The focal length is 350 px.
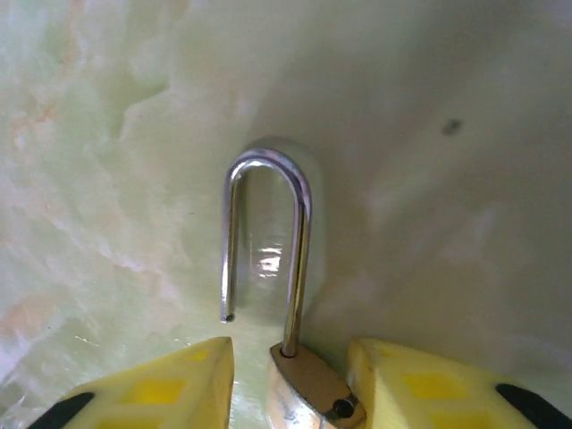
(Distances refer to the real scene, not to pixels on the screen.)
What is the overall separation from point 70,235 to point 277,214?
9.4cm

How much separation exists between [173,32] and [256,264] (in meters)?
0.06

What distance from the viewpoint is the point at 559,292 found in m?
0.07

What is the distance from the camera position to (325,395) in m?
0.08

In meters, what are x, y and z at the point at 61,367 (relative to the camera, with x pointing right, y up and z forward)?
(-0.123, -0.083, 0.186)

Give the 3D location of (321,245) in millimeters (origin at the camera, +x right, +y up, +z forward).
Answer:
(8, -7, 84)

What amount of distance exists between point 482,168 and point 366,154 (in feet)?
0.07

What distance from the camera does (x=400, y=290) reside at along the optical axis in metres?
0.08

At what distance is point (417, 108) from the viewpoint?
64 mm

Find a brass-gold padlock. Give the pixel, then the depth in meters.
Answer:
(308, 393), 0.080 meters

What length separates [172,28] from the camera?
0.264 ft

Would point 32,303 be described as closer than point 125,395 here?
No

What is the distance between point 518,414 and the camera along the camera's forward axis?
0.179 feet

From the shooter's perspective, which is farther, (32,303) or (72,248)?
(32,303)

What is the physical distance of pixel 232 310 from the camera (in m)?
0.11

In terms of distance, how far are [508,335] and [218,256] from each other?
74 mm

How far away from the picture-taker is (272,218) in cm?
8.8

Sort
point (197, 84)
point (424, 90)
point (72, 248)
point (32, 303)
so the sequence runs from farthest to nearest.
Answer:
point (32, 303) → point (72, 248) → point (197, 84) → point (424, 90)
